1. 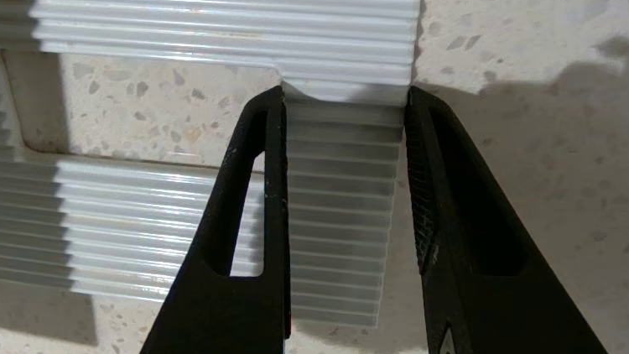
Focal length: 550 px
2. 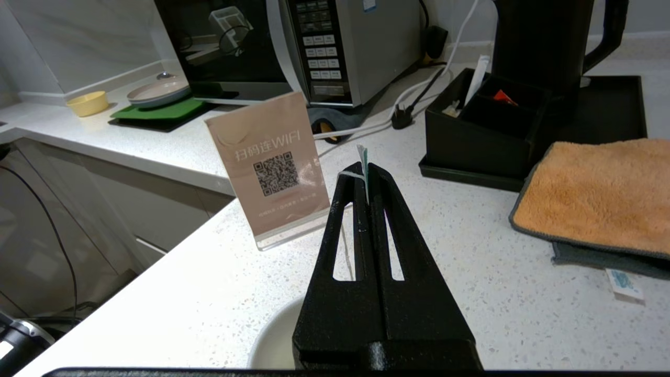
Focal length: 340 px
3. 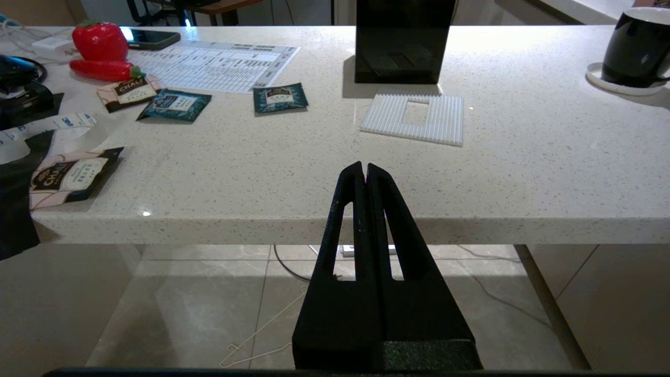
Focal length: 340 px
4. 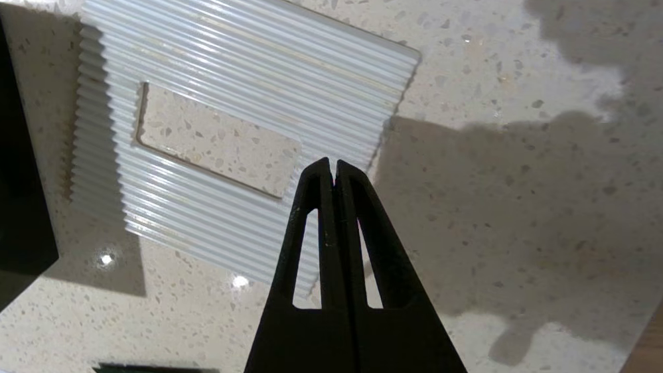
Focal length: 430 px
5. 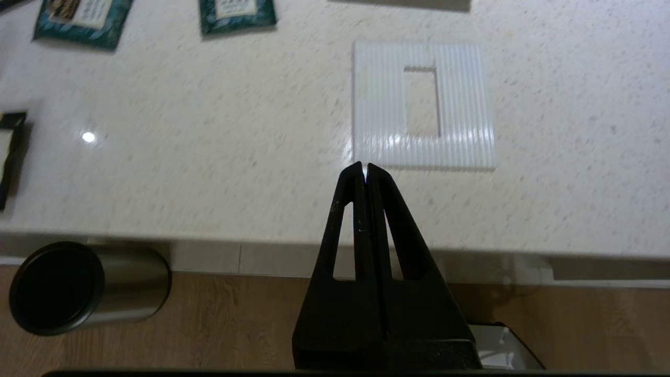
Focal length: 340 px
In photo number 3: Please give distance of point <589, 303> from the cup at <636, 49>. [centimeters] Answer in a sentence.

The distance of point <589, 303> from the cup at <636, 49> is about 78.0 centimeters.

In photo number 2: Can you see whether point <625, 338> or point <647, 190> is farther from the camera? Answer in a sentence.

Between point <625, 338> and point <647, 190>, the more distant from the lens is point <647, 190>.

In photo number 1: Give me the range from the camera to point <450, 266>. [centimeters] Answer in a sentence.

From the lens, point <450, 266> is about 8.6 centimeters away.

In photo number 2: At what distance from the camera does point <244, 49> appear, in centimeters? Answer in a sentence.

The z-distance from the camera to point <244, 49> is 65.7 centimeters.

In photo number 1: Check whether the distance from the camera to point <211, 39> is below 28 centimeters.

yes

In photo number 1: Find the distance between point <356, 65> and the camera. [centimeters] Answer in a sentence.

Seen from the camera, point <356, 65> lies at a depth of 12.1 centimeters.

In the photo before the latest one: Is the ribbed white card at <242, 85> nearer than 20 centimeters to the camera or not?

yes

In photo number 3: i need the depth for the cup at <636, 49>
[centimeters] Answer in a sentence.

Relative to the camera, the cup at <636, 49> sits at a depth of 47.7 centimeters.

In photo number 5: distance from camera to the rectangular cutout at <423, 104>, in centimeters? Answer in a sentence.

As far as I can tell, the rectangular cutout at <423, 104> is 31.1 centimeters from the camera.

